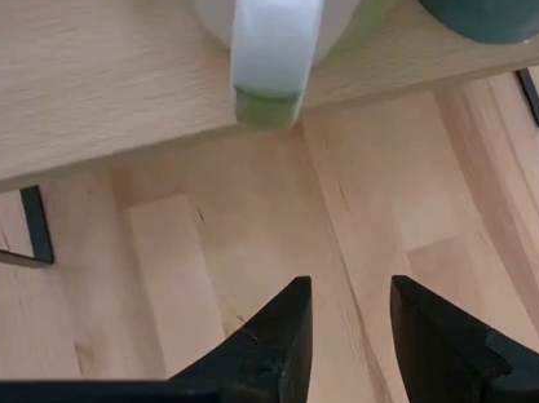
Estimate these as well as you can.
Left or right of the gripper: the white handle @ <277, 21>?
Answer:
Left, I think.
